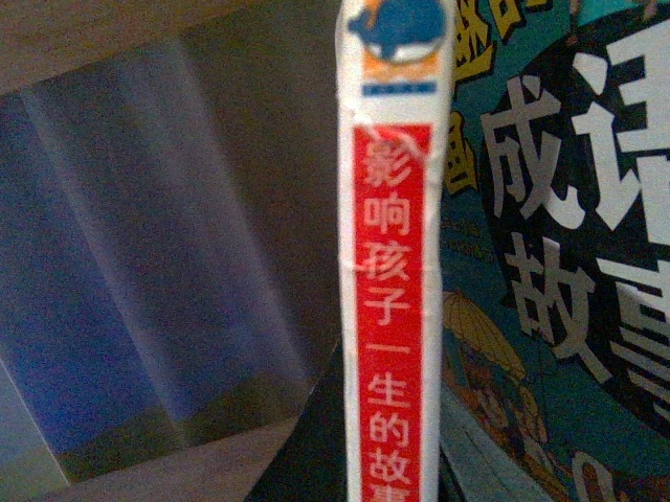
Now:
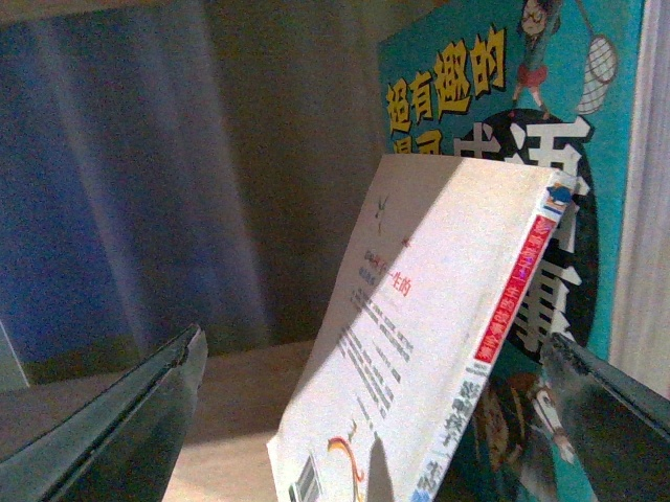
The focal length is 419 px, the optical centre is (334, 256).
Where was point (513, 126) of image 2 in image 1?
[579, 58]
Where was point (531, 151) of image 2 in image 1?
[626, 88]
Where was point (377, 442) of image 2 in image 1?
out of view
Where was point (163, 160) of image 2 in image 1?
[172, 218]
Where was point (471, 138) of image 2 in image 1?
[507, 106]
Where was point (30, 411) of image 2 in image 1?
out of view
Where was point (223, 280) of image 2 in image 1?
[253, 339]
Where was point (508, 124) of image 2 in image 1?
[568, 61]
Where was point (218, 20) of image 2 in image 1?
[207, 61]
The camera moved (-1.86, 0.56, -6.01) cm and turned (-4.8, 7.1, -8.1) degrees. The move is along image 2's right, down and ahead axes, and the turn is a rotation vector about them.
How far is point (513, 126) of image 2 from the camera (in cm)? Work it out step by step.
Same point in image 1: (579, 58)
Lens distortion: small
With the camera's turn undone = (579, 58) rotated by (4.8, -7.1, 8.1) degrees = (548, 61)
Shift in y = 61 - 126 = -65 px
Pixels from centre = 61 - 256 = -195 px
Depth = (focal length * move down - pixels from centre * move ahead) / shift = (419 * 0.56 - (-195) * (-6.01)) / (-65) = (234.64 - 1171.95) / (-65) = -937.31 / (-65) = 14.4 cm
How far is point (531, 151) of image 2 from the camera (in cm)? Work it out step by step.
Same point in image 1: (626, 88)
Lens distortion: small
With the camera's turn undone = (626, 88) rotated by (4.8, -7.1, 8.1) degrees = (584, 99)
Shift in x = 584 - 531 = 53 px
Pixels from centre = 584 - 334 = 250 px
Depth = (focal length * move right - pixels from centre * move ahead) / shift = (419 * (-1.86) - 250 * (-6.01)) / 53 = (-779.34 - (-1502.5)) / 53 = 723.16 / 53 = 13.6 cm
